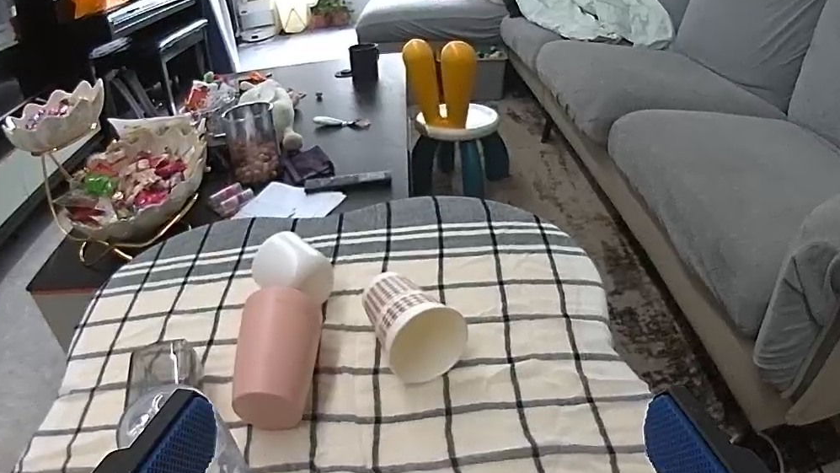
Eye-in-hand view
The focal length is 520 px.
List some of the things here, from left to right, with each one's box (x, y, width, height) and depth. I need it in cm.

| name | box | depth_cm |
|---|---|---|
| candy bowl | [3, 81, 101, 74] | 62.6 |
| candy bowl | [57, 116, 149, 128] | 76.7 |
| glass jar | [224, 103, 57, 83] | 91.2 |
| pink tumbler | [233, 287, 90, 143] | 39.9 |
| paper cup | [252, 231, 82, 75] | 49.1 |
| black mug | [349, 43, 30, 41] | 147.3 |
| paper cup | [362, 271, 106, 113] | 41.6 |
| yellow bunny-ear stool | [403, 39, 107, 159] | 151.7 |

